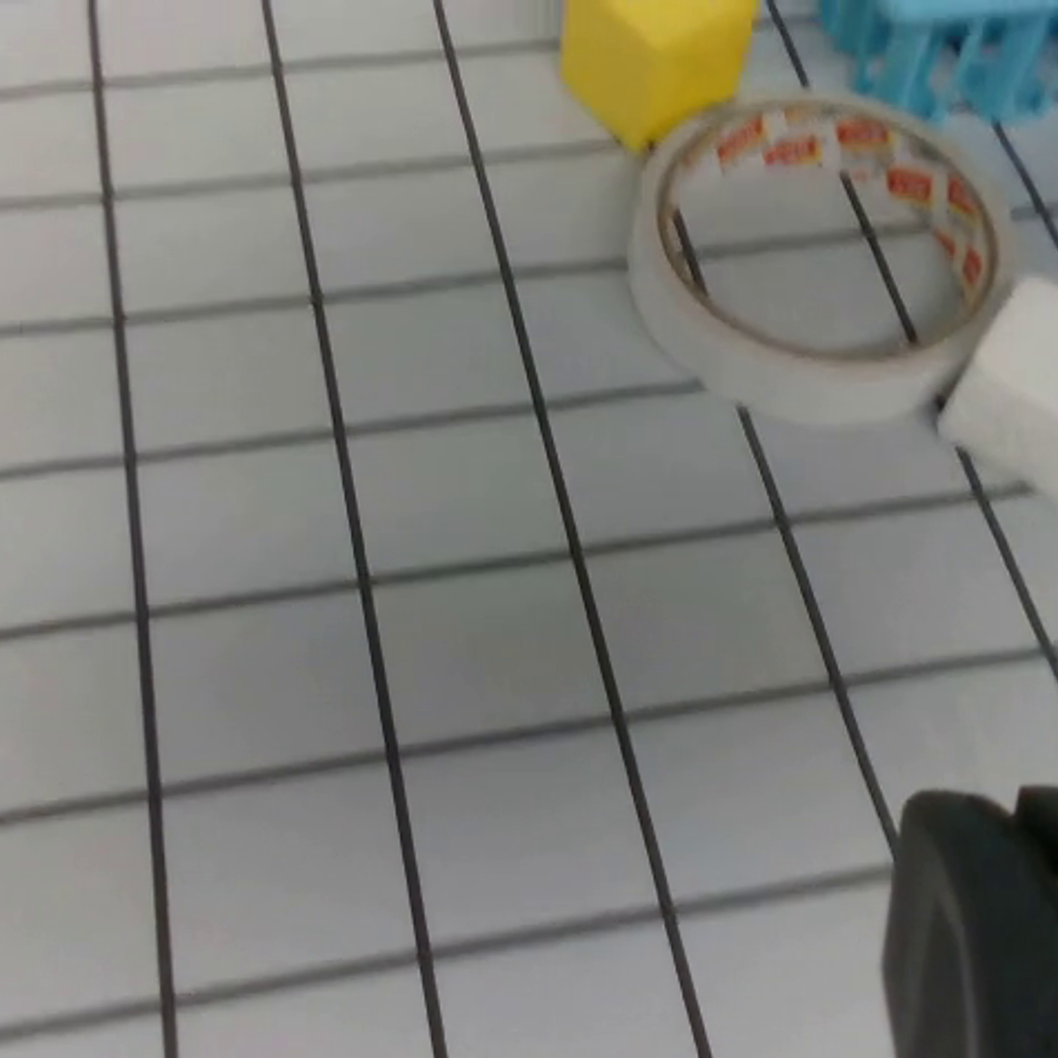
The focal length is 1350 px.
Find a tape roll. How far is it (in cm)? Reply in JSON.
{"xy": [872, 145], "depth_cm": 36.9}
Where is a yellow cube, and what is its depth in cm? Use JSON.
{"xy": [645, 61], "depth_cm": 35.4}
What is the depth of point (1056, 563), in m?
0.320
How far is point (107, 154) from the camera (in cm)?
37.2
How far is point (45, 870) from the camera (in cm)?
27.2
